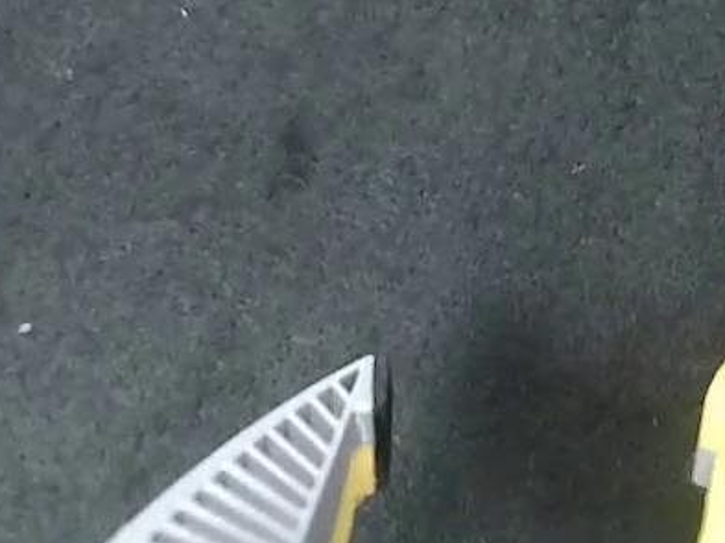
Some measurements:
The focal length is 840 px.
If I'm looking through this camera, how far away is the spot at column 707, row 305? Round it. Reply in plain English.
Close to 15 cm.
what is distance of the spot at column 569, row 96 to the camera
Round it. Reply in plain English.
Estimated at 15 cm.
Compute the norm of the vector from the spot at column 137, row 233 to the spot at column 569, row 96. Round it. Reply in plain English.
Just about 8 cm.
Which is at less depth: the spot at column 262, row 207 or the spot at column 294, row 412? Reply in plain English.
Closer: the spot at column 294, row 412
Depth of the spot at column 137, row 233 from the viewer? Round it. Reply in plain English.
About 16 cm from the camera.
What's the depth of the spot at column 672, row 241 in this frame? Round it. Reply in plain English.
The spot at column 672, row 241 sits about 15 cm away.
